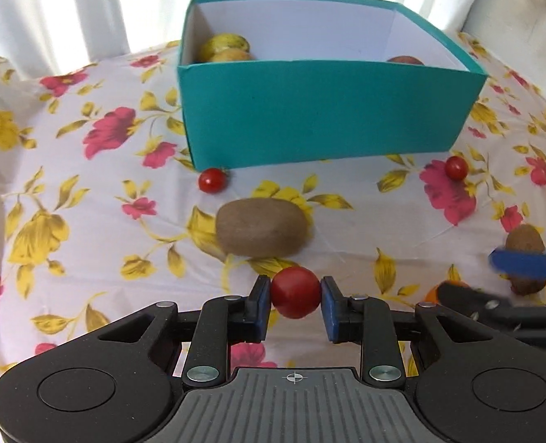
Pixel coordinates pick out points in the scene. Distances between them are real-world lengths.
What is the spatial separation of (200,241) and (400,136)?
0.702ft

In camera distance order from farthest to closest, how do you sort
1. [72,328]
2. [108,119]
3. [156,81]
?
[156,81]
[108,119]
[72,328]

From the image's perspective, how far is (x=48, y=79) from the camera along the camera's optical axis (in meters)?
0.350

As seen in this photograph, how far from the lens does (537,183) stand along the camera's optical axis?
29.8 centimetres

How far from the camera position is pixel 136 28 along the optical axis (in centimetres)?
38.5

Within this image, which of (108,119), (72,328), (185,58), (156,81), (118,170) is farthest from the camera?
(156,81)

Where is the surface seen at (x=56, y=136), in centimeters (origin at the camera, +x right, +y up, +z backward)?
(-27.0, 10.1, -30.4)

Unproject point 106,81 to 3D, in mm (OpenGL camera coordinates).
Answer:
(-243, 197, -366)

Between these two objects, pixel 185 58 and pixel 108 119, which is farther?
pixel 108 119

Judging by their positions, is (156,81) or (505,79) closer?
(156,81)

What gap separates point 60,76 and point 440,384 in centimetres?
56.4

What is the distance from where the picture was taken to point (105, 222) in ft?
0.800

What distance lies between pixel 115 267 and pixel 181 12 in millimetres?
402

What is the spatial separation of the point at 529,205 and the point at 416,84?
0.216 m

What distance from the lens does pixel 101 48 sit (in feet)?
1.253

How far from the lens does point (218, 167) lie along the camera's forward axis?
27.6cm

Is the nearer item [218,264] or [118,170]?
[218,264]

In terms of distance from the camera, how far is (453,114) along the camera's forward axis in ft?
0.864

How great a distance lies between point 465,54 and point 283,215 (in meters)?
0.268

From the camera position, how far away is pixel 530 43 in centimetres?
42.2

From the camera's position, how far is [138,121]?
0.317 m

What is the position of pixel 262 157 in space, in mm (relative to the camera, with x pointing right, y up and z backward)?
(-10, 58, -276)

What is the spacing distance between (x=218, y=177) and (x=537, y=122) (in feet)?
1.851
